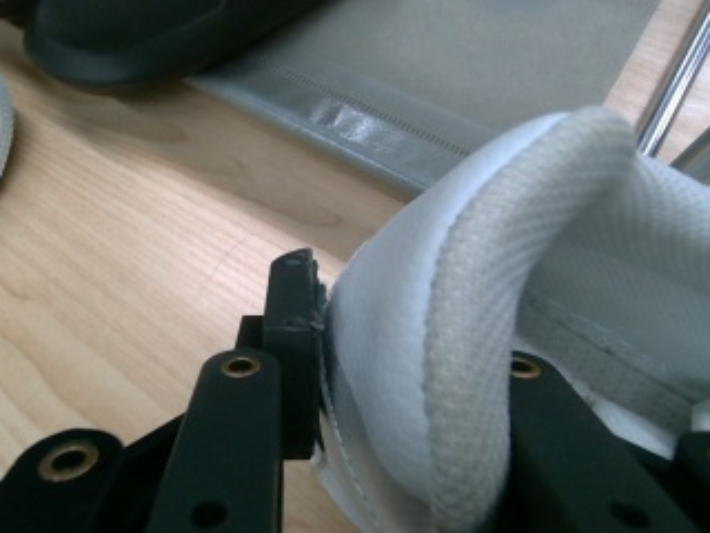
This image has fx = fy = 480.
How far does the black shoe at (143, 34) lie from the point of view of this shot? Reply in plain English.
Estimated at 18.8 cm.
Where along the depth axis is the collar at (509, 223), counting from the camera? Reply in plain English.
Its depth is about 6.6 cm.
Who's farther from the camera here, point (358, 445) or point (449, 107)? Reply in plain English.
Probably point (449, 107).
Compare point (422, 178) with point (648, 307): which one is closer to the camera? Reply in plain English.
Point (648, 307) is closer.
what is distance of point (447, 487) to the camera
Reply in plain English.
The depth is 6.2 cm.
I need the actual distance from point (358, 445) to the collar at (509, 223), not the on-screen one. Reply in plain English.
Just about 4.4 cm.
What distance is point (198, 194) from the camera at? Reply in plain English.
20.0 cm, roughly.
